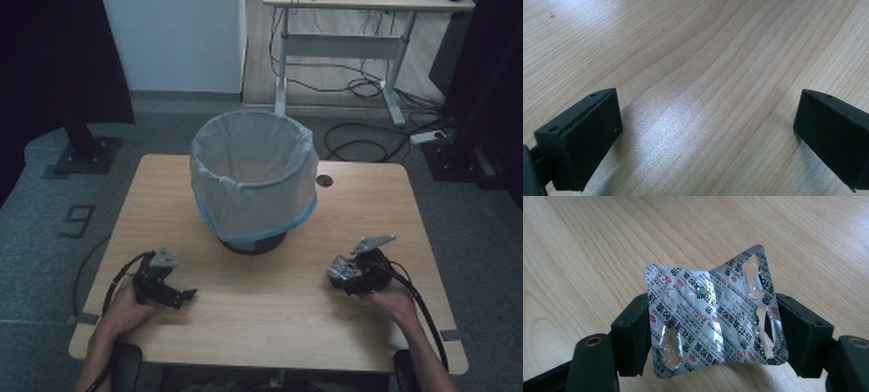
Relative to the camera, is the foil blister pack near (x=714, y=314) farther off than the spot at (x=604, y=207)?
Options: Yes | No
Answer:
No
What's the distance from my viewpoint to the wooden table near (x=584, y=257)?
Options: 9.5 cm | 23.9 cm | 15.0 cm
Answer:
15.0 cm
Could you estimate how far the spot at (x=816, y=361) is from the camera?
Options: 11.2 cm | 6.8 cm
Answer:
6.8 cm
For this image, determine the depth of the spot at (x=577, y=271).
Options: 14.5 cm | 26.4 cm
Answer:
14.5 cm
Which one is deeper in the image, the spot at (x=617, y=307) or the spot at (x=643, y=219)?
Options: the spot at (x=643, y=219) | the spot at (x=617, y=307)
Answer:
the spot at (x=643, y=219)
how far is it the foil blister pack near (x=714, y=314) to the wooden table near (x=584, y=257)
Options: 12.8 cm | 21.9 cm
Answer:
12.8 cm
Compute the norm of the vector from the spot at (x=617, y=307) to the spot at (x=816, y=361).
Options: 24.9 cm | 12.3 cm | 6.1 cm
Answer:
12.3 cm
